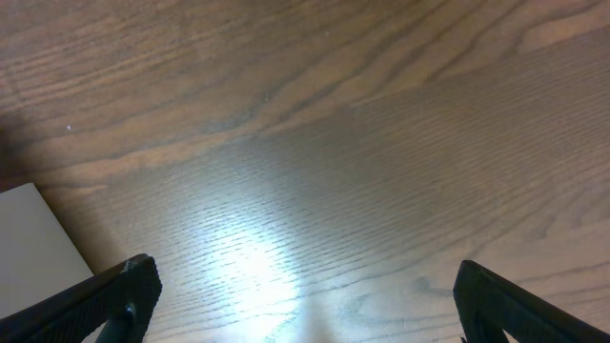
Could you estimate how far the container @ (x=34, y=249) is from the camera?
A: 9.1 inches B: 6.4 inches
-> A
Let me know the depth of the surface at (x=486, y=169).
A: 11.0 inches B: 5.6 inches C: 21.6 inches D: 42.5 inches
-> A
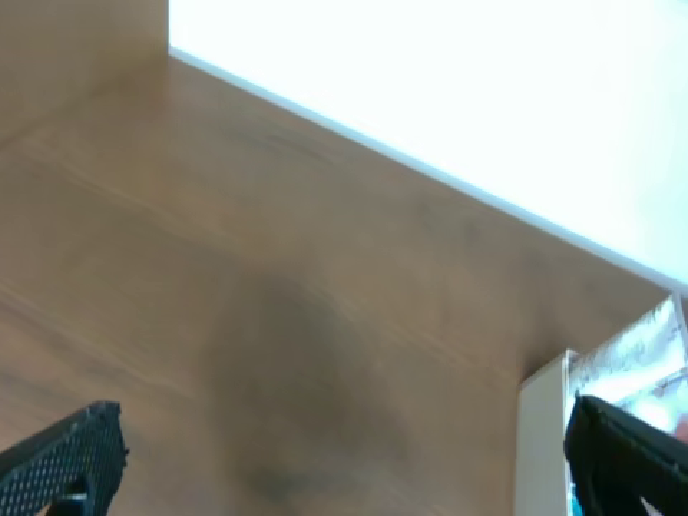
Could you estimate how far the packet @ (x=642, y=353) is from the camera?
A: 16.4 inches B: 10.2 inches C: 26.3 inches
-> A
Let me know the depth of the surface at (x=155, y=453).
A: 16.5 inches B: 32.9 inches C: 8.3 inches D: 4.1 inches
-> A
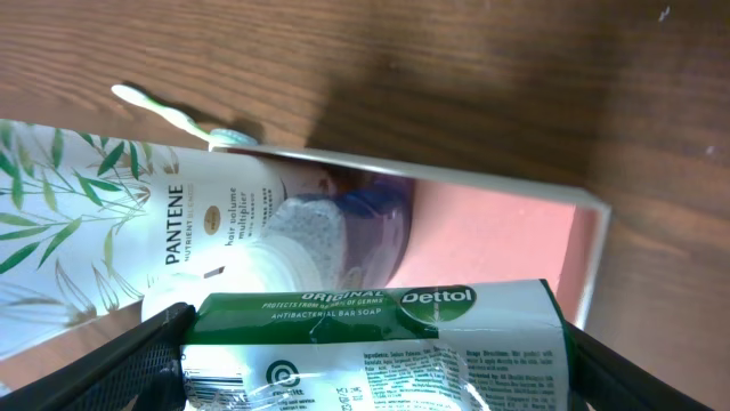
Could you estimate how far the Dettol soap bar @ (x=376, y=341) is from the camera?
A: 4.9 inches B: 2.9 inches
-> B
Let me know the depth of the surface at (x=327, y=360).
A: 0.8 inches B: 2.9 inches C: 0.4 inches D: 1.5 inches
-> B
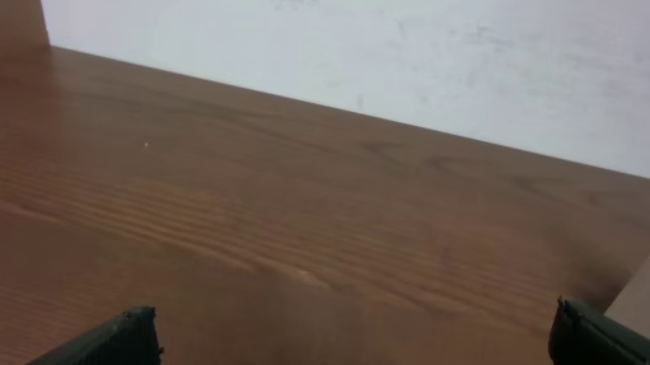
Could you estimate how far the pale wall @ (x=447, y=37) is from the camera?
A: 39.3 inches B: 11.3 inches C: 21.1 inches D: 73.2 inches
-> C
Let me know the depth of the surface at (x=434, y=162).
A: 20.6 inches B: 45.2 inches
-> A
